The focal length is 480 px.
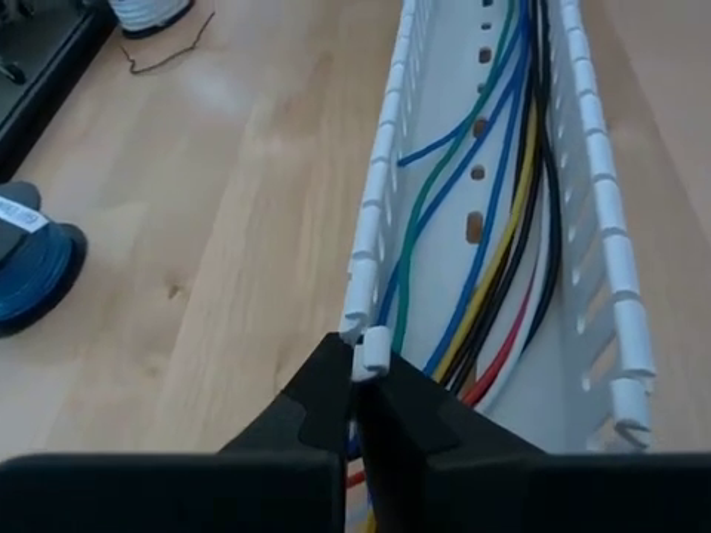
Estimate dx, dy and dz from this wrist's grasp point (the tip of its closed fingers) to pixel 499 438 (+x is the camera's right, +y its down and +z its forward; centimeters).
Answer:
(1.9, 0.2, -4.7)

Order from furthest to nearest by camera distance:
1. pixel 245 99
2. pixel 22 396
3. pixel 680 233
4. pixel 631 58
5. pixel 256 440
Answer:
pixel 245 99 → pixel 631 58 → pixel 22 396 → pixel 680 233 → pixel 256 440

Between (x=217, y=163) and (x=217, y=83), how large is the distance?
8.0cm

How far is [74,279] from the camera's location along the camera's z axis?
0.214 metres

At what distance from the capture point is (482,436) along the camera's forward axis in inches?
2.51

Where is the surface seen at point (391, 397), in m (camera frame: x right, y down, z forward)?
(0.005, 0.020, 0.075)

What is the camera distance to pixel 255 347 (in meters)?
0.168

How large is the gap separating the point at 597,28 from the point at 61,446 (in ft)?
0.915

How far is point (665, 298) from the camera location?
142 millimetres

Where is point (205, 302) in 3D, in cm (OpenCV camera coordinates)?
(-6.0, 1.4, 18.6)

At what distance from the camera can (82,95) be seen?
0.338m

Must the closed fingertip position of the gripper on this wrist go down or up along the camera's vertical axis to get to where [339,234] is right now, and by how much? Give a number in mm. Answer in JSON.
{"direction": "up", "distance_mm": 32}

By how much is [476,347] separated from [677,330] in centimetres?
5.4

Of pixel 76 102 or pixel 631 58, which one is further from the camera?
pixel 76 102

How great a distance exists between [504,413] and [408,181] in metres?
0.084

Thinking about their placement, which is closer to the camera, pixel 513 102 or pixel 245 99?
pixel 513 102

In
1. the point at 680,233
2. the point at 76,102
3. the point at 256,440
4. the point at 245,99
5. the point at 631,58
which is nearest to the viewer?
the point at 256,440

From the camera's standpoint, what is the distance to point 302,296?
0.576ft

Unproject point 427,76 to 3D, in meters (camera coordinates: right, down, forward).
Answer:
(0.030, -0.080, 0.206)

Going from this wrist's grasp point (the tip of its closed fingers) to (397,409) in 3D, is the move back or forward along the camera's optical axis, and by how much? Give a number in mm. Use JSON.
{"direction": "back", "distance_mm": 38}

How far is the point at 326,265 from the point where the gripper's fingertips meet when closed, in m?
0.075

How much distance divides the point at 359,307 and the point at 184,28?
35.2cm

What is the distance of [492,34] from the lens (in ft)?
0.719

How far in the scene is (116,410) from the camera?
166 mm

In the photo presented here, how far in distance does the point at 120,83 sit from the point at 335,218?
0.239m

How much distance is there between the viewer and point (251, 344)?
16.9cm

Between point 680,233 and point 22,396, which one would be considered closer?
point 680,233
